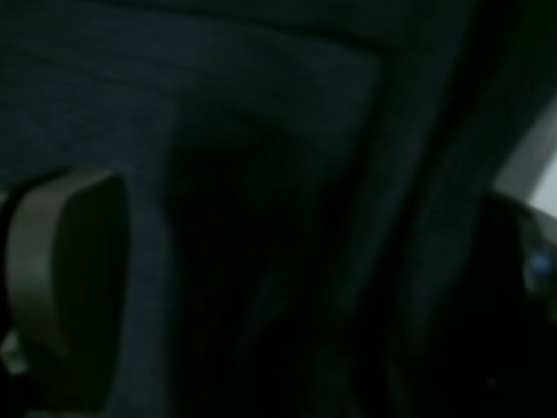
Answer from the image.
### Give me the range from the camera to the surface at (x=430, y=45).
9.0 cm

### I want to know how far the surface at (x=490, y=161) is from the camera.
8.7 cm

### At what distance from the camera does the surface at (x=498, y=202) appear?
8.5 cm

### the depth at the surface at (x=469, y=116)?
8.8 cm

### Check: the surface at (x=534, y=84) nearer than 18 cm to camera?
yep

